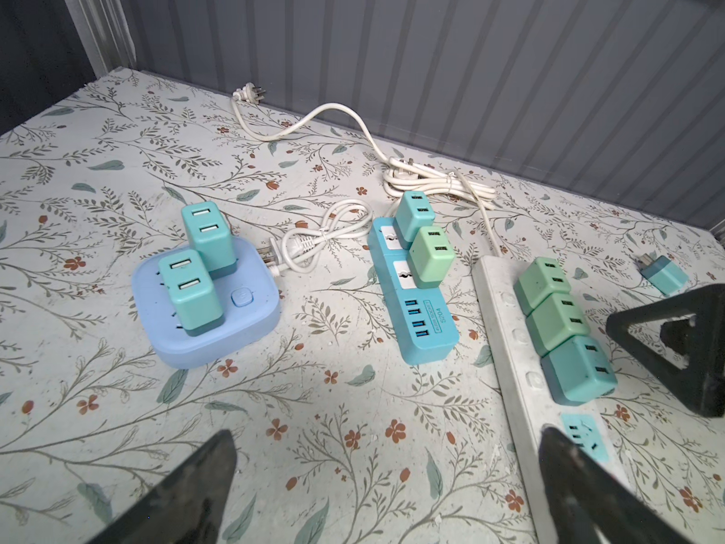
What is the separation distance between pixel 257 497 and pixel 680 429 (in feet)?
1.35

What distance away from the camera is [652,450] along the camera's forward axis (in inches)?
10.84

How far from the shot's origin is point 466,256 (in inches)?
15.50

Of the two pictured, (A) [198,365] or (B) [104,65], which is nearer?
(A) [198,365]

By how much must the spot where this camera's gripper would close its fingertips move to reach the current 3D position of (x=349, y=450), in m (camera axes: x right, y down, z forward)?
(-0.016, 0.078, 0.143)

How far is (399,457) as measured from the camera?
0.24m

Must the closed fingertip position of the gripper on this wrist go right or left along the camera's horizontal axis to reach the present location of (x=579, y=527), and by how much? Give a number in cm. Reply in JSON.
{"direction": "right", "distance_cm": 5.0}

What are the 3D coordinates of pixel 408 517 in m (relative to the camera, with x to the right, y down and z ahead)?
(0.034, 0.164, 0.217)

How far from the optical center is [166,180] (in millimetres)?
374

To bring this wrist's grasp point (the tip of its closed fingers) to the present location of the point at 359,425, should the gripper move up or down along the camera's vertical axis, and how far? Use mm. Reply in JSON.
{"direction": "down", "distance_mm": 65}

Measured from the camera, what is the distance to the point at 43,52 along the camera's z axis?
1.436 feet

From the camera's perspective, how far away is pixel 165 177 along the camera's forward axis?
376 millimetres

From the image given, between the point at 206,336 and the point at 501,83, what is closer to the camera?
the point at 206,336

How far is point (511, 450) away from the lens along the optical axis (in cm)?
25.5

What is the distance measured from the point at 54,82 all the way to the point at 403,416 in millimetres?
617

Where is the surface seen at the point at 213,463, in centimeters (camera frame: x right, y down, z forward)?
(-4.0, 4.8, 8.6)

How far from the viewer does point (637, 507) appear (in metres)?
0.06

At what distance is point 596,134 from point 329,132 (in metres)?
0.47

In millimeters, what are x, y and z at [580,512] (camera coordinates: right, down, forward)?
(56, 58, 74)

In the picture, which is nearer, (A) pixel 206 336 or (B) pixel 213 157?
(A) pixel 206 336

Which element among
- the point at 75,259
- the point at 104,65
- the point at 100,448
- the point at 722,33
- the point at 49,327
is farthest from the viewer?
the point at 104,65

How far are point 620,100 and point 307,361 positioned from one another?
2.019ft

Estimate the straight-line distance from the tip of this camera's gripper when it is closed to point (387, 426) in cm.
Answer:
17.2

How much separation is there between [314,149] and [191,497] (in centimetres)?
45.4

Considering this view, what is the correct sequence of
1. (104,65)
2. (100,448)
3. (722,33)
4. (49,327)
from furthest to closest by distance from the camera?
(104,65) > (722,33) > (49,327) > (100,448)

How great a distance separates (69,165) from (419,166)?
16.40 inches

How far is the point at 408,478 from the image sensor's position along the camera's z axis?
0.23m
